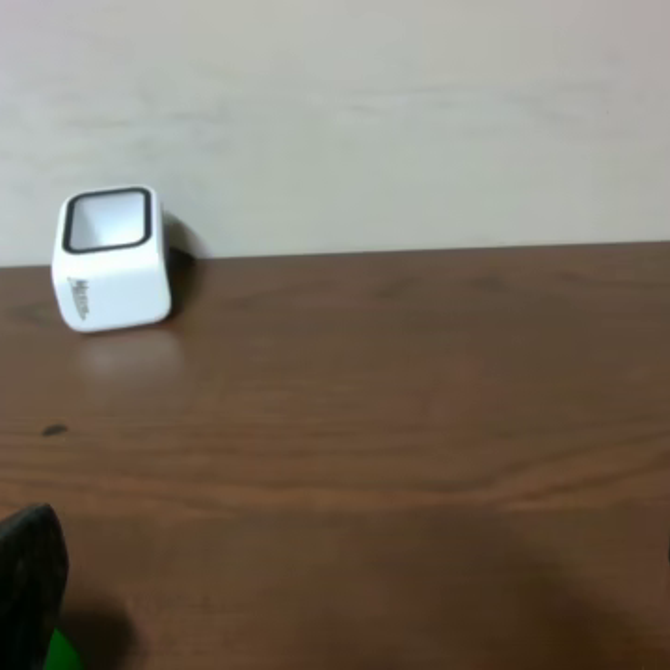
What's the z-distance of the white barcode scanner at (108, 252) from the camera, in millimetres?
Approximately 477 millimetres
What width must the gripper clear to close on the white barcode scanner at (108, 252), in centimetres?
Approximately 8.7 centimetres
